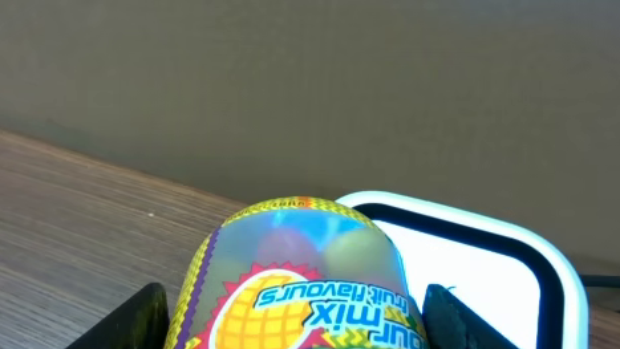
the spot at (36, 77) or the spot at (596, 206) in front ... spot at (596, 206)
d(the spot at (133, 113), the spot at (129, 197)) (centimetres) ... 6.0
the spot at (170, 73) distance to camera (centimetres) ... 26.9
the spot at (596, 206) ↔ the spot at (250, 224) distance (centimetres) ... 19.6
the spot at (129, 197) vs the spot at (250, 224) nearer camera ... spot at (250, 224)
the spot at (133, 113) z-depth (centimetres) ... 30.4
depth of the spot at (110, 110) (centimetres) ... 31.2
